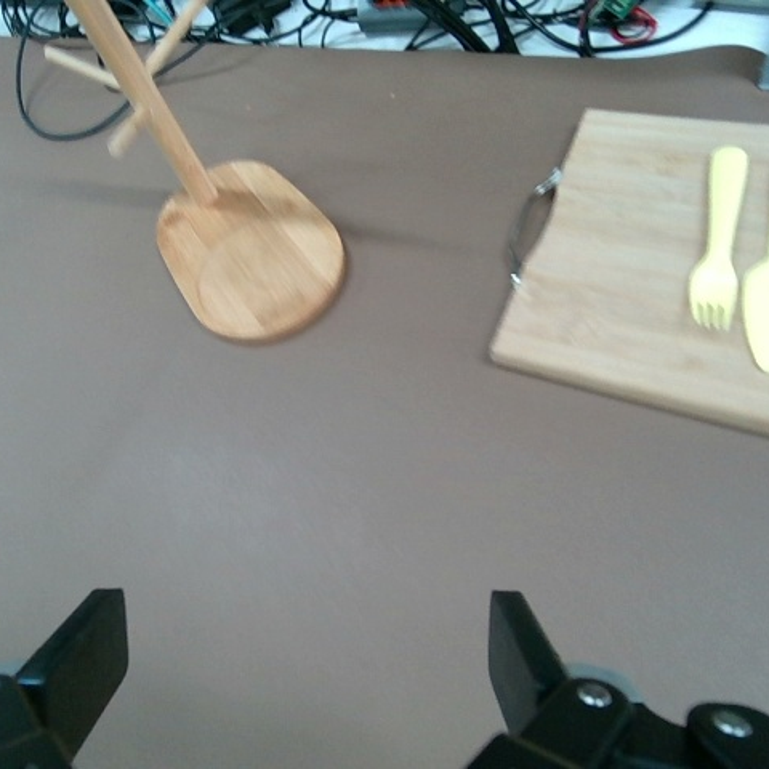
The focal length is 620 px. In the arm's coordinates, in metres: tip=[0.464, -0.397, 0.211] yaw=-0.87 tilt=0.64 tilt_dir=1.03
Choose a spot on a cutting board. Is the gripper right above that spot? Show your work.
Cutting board: pixel (595, 319)
Where the gripper would land: (425, 686)
Gap right in the picture ≈ 0.133 m
Gap up in the picture ≈ 0.215 m
Picture right, in the arm's axes = (cos(yaw), sin(yaw)) = (cos(-0.87), sin(-0.87)) = (0.645, -0.764)
Picture up, in the arm's axes = (-sin(yaw), cos(yaw)) = (0.764, 0.645)
Move = gap right * picture right + gap up * picture up = 0.133 * (0.645, -0.764) + 0.215 * (0.764, 0.645) = (0.250, 0.037) m
Target = tip + move = (0.464, -0.397) + (0.250, 0.037) = (0.714, -0.360) m
Length of the move = sqrt(0.250^2 + 0.037^2) = 0.253 m
Lined up (within 0.02 m)? 0.253 >= 0.02, so no
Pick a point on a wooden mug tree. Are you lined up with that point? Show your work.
Wooden mug tree: pixel (253, 257)
Where the gripper would land: (425, 686)
Gap right in the picture ≈ -0.119 m
Gap up in the picture ≈ 0.333 m
Picture right, in the arm's axes = (cos(yaw), sin(yaw)) = (cos(-0.87), sin(-0.87)) = (0.645, -0.764)
Picture up, in the arm's axes = (-sin(yaw), cos(yaw)) = (0.764, 0.645)
Move = gap right * picture right + gap up * picture up = -0.119 * (0.645, -0.764) + 0.333 * (0.764, 0.645) = (0.178, 0.306) m
Target = tip + move = (0.464, -0.397) + (0.178, 0.306) = (0.642, -0.091) m
Length of the move = sqrt(0.178^2 + 0.306^2) = 0.354 m
Lined up (within 0.02 m)? 0.354 >= 0.02, so no
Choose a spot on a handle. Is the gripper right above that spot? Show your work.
Handle: pixel (728, 177)
Where the gripper would land: (425, 686)
Gap right in the picture ≈ 0.239 m
Gap up in the picture ≈ 0.310 m
Picture right, in the arm's axes = (cos(yaw), sin(yaw)) = (cos(-0.87), sin(-0.87)) = (0.645, -0.764)
Picture up, in the arm's axes = (-sin(yaw), cos(yaw)) = (0.764, 0.645)
Move = gap right * picture right + gap up * picture up = 0.239 * (0.645, -0.764) + 0.310 * (0.764, 0.645) = (0.391, 0.017) m
Target = tip + move = (0.464, -0.397) + (0.391, 0.017) = (0.855, -0.380) m
Length of the move = sqrt(0.391^2 + 0.017^2) = 0.391 m
Lined up (within 0.02 m)? 0.391 >= 0.02, so no
